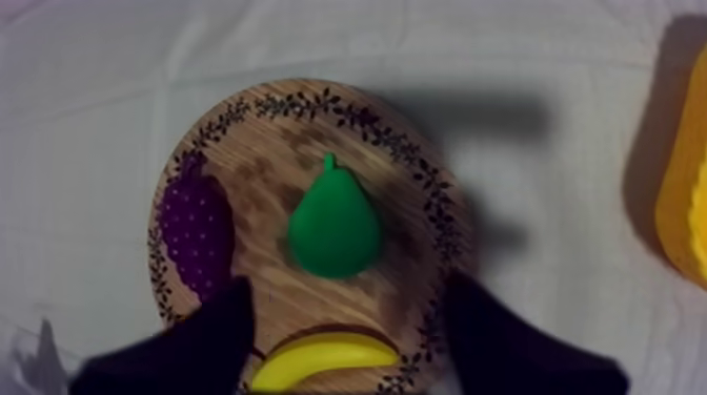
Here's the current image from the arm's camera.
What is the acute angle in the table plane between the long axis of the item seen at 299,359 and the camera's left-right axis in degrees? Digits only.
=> 20
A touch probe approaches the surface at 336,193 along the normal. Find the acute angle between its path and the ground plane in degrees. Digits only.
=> 53
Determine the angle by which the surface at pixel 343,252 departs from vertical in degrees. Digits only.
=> 63
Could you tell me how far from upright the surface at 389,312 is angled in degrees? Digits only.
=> 83
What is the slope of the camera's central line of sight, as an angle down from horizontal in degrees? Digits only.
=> 74
